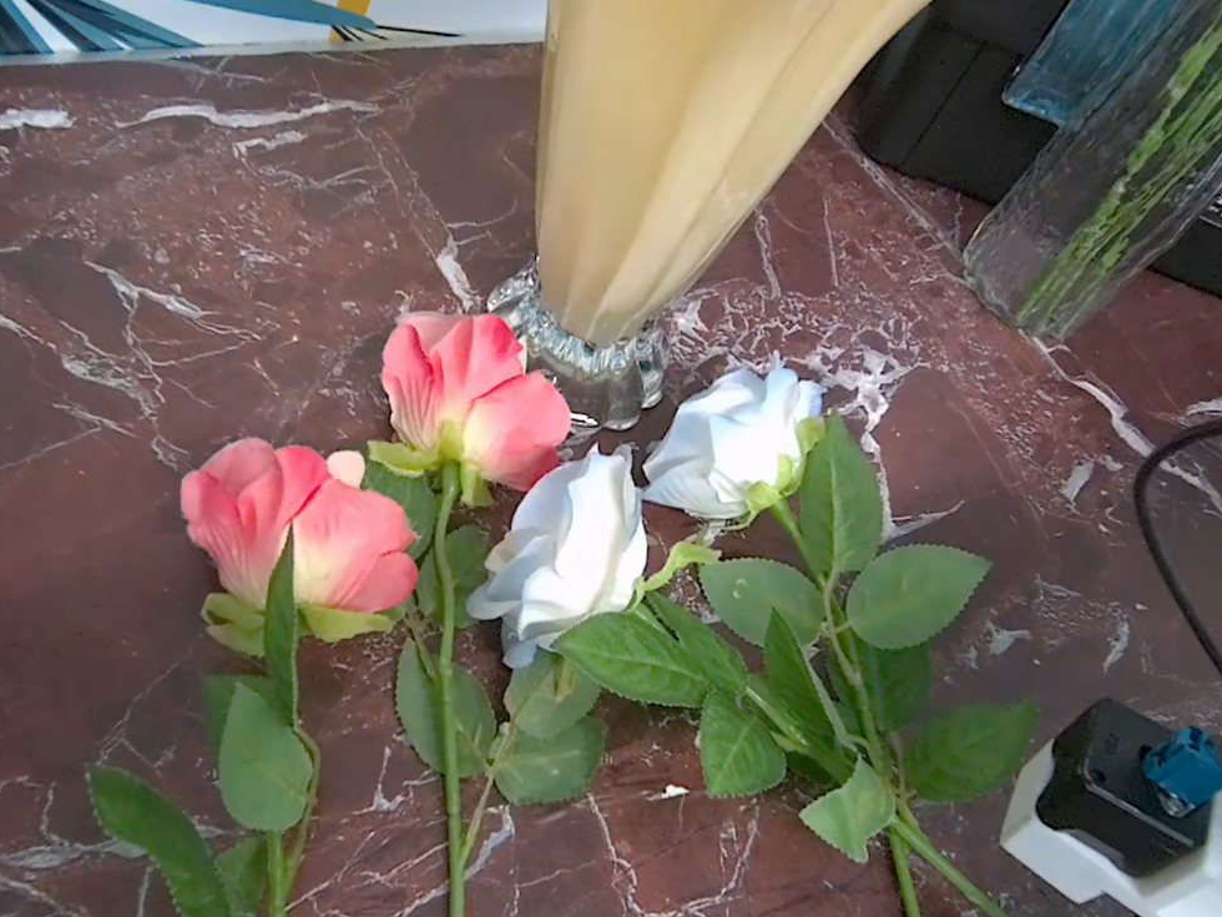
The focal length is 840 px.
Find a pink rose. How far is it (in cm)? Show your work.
Position in the image: (475, 412)
Edge pixels: (383, 381), (569, 413)
Span in the image = √((569 - 383)² + (413 - 381)²) = 189 px
Real span ≈ 7.5 cm
Distance from the camera = focal length · real span / span in the image = 840 · 7.5 / 189 = 33.3 cm
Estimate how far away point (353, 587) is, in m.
0.290
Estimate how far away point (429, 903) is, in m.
0.285
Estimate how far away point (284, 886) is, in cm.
26.8
